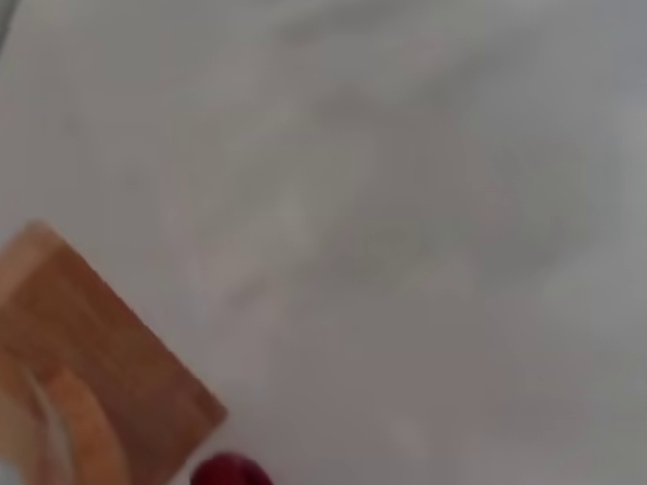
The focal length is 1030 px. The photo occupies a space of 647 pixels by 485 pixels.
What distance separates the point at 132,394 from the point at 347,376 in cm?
8.2

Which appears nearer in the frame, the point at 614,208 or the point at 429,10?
the point at 614,208

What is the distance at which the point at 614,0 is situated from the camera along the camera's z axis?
0.42m

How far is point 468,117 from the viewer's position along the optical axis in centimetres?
40.8

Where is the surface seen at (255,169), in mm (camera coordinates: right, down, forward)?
(-28, -30, 422)

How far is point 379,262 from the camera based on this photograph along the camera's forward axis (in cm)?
38.7

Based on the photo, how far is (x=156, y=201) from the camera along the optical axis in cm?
42.8

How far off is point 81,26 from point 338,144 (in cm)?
15.6

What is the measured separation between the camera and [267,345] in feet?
1.25

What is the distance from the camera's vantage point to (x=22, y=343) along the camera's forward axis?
0.896 ft

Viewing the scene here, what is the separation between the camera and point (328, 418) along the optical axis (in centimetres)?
36.3

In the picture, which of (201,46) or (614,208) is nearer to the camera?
(614,208)

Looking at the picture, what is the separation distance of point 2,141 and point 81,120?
0.04m

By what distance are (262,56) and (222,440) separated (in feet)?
0.57

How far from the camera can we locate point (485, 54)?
42.1 centimetres

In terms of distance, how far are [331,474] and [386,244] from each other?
0.292 ft

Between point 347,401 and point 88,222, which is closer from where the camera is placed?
point 347,401

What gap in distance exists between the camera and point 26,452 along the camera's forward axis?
0.25 meters

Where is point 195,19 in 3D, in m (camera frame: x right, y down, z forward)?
(-0.059, -0.104, 0.472)

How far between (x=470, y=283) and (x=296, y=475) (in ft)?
0.30

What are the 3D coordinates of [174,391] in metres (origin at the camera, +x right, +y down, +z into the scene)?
(-0.050, 0.050, 0.342)
